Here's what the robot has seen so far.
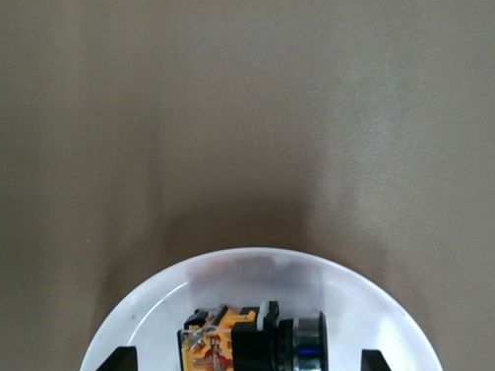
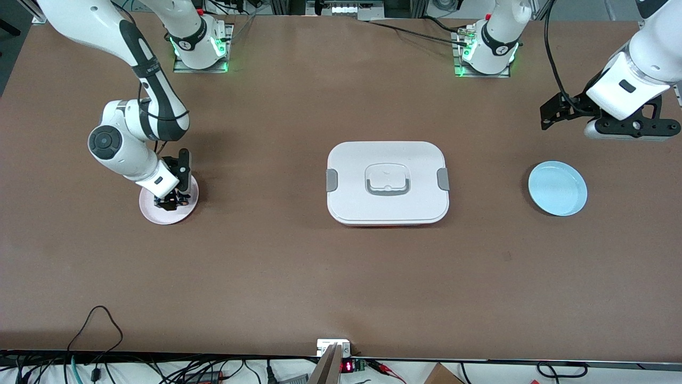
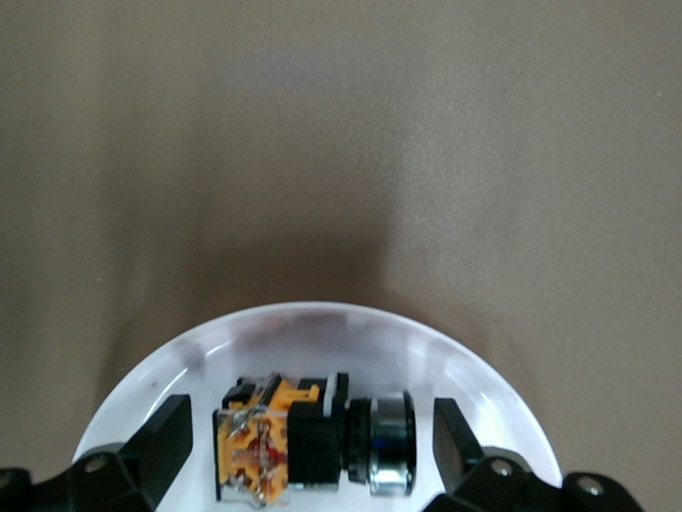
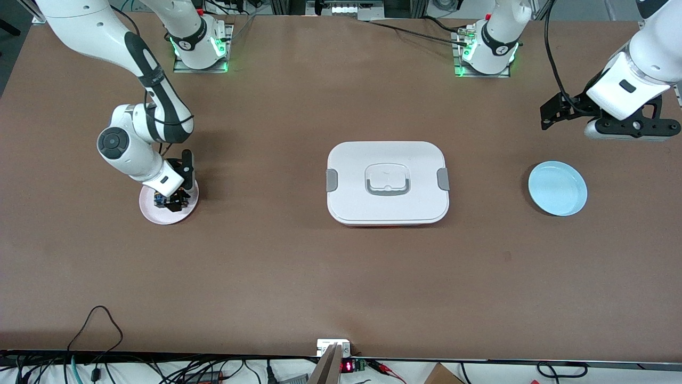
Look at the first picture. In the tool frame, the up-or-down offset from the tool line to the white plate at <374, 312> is 13 mm up.
